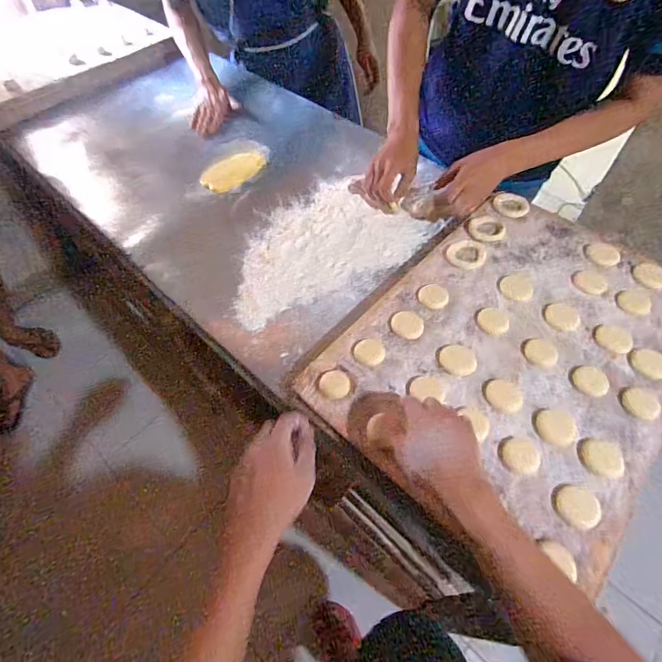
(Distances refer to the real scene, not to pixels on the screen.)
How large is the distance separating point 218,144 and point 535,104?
28.24 inches

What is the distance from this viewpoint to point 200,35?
109.4cm

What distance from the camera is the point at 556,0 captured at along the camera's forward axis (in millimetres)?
646

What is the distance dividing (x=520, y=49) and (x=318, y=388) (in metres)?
0.720

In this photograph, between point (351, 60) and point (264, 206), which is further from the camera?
point (351, 60)

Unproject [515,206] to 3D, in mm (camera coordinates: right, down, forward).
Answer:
(367, -250, 821)

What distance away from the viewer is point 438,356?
0.642 meters

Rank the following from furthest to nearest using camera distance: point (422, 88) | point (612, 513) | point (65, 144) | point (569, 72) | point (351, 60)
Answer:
point (351, 60) > point (65, 144) > point (422, 88) > point (569, 72) > point (612, 513)

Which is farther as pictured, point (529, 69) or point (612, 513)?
point (529, 69)

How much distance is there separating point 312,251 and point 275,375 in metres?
0.267

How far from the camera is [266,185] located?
2.991ft

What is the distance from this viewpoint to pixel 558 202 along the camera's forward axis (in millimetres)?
2202

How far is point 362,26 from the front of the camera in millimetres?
1185

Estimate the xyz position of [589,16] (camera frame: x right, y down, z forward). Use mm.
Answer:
(416, -508, 640)

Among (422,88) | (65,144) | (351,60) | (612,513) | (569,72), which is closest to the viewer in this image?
(612,513)

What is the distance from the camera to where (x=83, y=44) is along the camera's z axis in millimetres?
1234

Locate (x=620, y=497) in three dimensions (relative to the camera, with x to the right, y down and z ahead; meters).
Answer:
(0.361, 0.205, 0.544)

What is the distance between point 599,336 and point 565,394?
0.129 m

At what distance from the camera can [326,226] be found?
2.722 feet

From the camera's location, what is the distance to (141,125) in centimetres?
102.2

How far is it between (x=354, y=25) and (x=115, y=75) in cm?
72.2

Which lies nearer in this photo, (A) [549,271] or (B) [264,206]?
(A) [549,271]

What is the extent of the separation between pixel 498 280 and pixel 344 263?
10.99 inches
